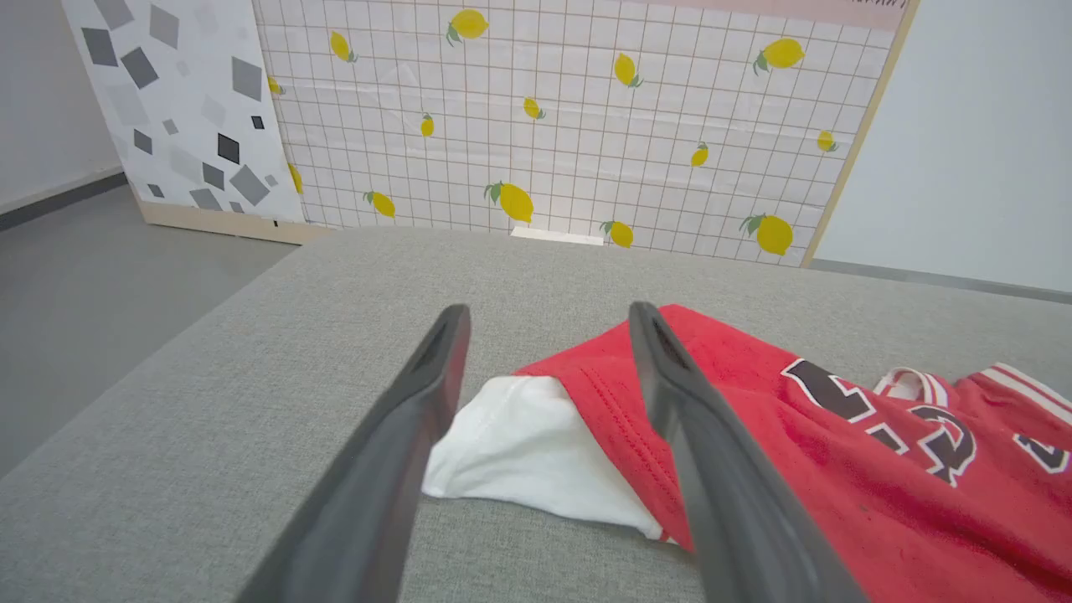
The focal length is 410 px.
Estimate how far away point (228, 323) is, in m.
0.314
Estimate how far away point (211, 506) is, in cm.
19.1
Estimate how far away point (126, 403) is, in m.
0.245
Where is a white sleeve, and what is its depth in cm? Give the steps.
Location: (519, 444)
Edges: (541, 509), (565, 388)
Size in pixels = √((565 − 541)² + (509 − 388)²) = 123 px
Real size ≈ 5.9 cm
Depth = focal length × real size ÷ size in pixels = 410 × 5.9 ÷ 123 = 19.7 cm
